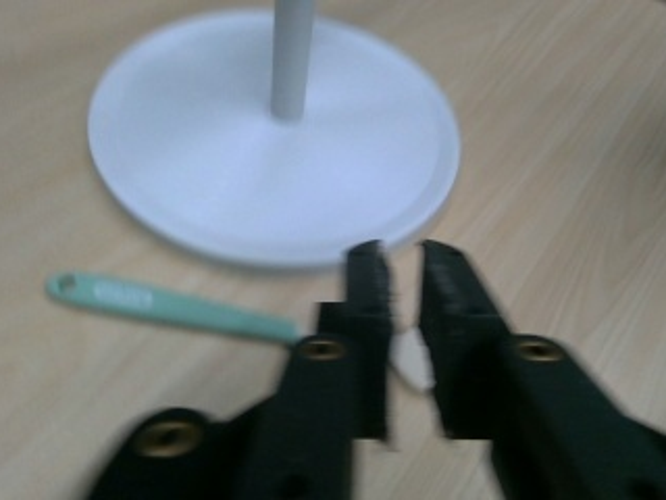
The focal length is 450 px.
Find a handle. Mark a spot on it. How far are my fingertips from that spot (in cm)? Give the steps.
Where the fingertips would meet: at (400, 280), depth ~ 11.4 cm
Handle: at (115, 296), depth ~ 19.0 cm
Forward = object depth - fingertip depth = 19.0 - 11.4 = 7.6 cm
Right of the fingertips ~ -11.4 cm
Down from the fingertips ~ 1.2 cm
Total distance = sqrt(forward**2 + right**2 + down**2) = sqrt(7.6**2 + (-11.4)**2 + 1.2**2) = 13.8 cm
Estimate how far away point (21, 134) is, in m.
0.24
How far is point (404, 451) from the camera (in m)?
0.18
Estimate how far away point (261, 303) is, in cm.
20.8
